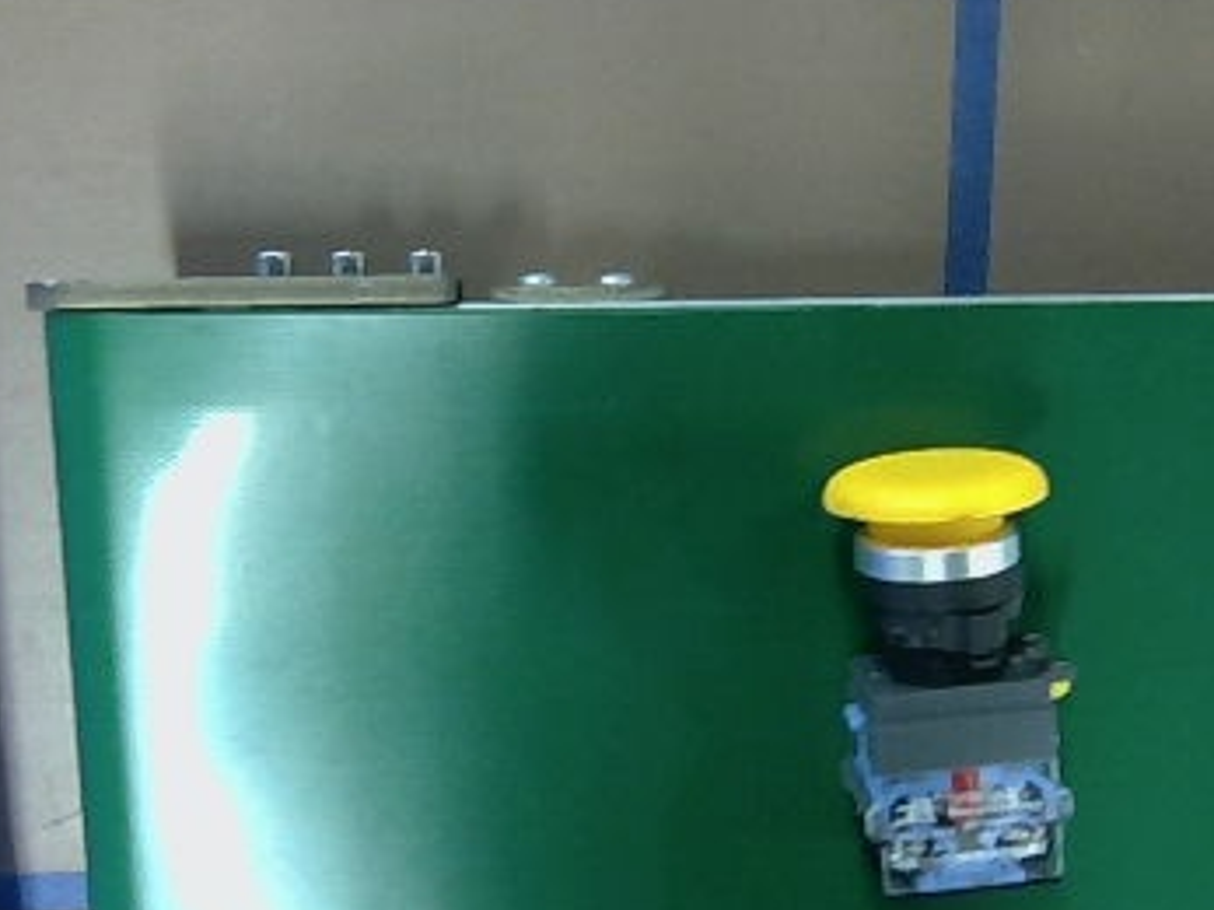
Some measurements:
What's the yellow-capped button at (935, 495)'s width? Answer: 1.8 cm
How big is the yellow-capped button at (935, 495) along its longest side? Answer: 4.1 cm
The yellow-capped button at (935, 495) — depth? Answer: 30.0 cm
